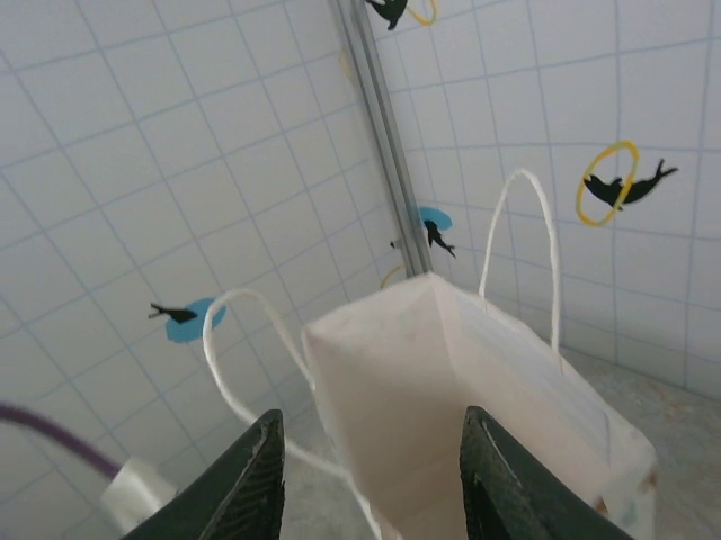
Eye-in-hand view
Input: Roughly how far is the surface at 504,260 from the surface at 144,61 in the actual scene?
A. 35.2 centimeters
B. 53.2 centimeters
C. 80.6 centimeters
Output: B
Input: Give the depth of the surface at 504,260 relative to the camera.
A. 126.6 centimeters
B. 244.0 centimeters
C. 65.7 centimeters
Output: C
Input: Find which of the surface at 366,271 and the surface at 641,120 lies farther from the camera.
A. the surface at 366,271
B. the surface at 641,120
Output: A
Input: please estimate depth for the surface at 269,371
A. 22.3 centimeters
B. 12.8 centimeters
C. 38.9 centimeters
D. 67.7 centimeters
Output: D
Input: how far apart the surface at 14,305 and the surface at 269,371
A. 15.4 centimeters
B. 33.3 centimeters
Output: B
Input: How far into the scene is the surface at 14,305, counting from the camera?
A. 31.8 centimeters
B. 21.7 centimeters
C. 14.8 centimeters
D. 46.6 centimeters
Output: D
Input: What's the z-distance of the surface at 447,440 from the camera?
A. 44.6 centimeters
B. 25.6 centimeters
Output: A
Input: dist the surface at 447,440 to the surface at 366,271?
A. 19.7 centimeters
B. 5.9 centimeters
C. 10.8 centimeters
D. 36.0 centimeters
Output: D
